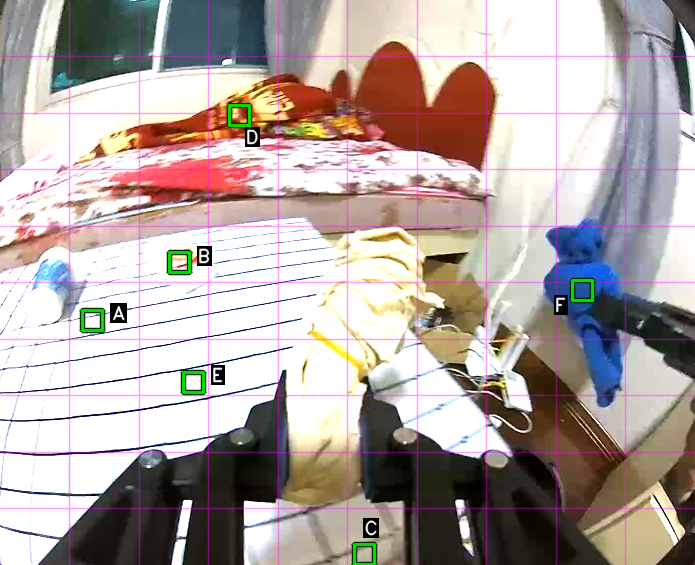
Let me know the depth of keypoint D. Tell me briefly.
Estimated at 123.3 centimeters.
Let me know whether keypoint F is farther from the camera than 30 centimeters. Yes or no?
no
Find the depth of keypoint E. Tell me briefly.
Depth: 22.9 centimeters.
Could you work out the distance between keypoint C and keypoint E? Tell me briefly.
19.6 centimeters or so.
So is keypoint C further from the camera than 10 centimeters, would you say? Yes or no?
yes
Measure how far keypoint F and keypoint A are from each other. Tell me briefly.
Around 46.5 centimeters.
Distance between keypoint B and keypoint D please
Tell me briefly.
Roughly 122.8 centimeters in a straight line.
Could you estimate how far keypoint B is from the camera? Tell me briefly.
About 33.6 centimeters from the camera.
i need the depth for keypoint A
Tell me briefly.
Somewhere near 26.3 centimeters.
